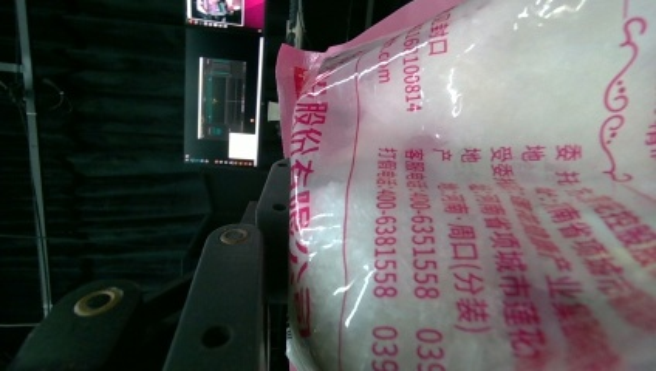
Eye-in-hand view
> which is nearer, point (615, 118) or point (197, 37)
Comparing how far point (615, 118) and point (197, 37) are from the camera, the nearer is point (615, 118).
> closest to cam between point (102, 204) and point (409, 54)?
In the depth comparison of point (102, 204) and point (409, 54), the closer one is point (409, 54).
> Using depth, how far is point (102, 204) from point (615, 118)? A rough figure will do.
Going straight from point (102, 204) to point (615, 118) covers 9 feet.
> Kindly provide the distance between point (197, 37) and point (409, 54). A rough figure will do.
Between point (197, 37) and point (409, 54), the distance is 8 feet.
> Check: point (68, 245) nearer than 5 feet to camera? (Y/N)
N.
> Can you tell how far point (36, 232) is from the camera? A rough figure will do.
Point (36, 232) lies at roughly 8 feet from the camera.
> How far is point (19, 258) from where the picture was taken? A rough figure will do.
Measured from the camera, point (19, 258) is 8 feet away.
